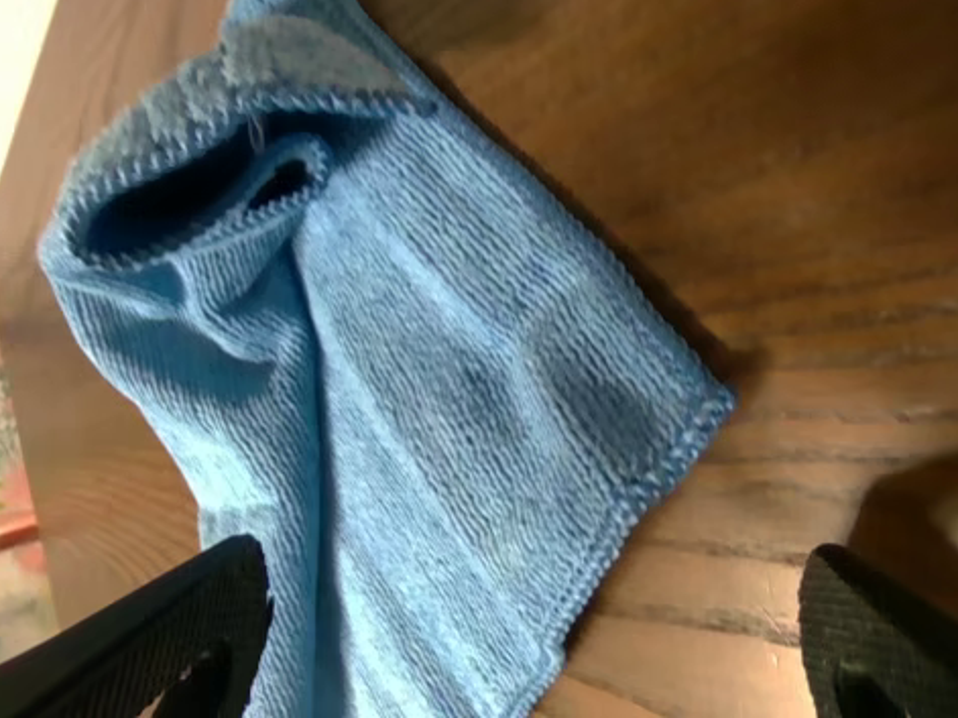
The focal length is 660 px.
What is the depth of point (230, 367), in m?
0.20
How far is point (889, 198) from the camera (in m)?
0.09
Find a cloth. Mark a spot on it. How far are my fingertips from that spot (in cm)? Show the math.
Where the fingertips would meet: at (527, 591), depth ≈ 9.5 cm
Cloth: at (401, 365), depth ≈ 16.6 cm
Ahead = object depth - fingertip depth = 16.6 - 9.5 = 7.1 cm
Right of the fingertips ≈ -3.2 cm
Down from the fingertips ≈ -3.1 cm
Distance = sqrt(ahead^2 + right^2 + down^2) = sqrt(7.1^2 + (-3.2)^2 + (-3.1)^2) = 8.4 cm
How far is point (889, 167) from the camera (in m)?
0.09
